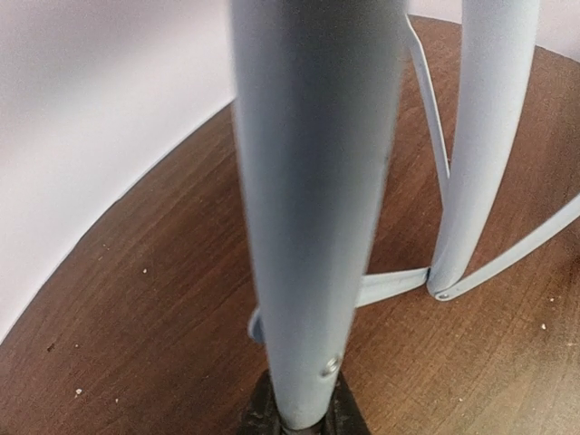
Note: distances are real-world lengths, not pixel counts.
| est. distance pixel x=43, y=314 to pixel x=177, y=169 | 24.8 cm. |
| sensor-to-pixel x=542, y=366 distance | 13.8 cm. |
| depth of pixel x=177, y=169 | 34.1 cm. |
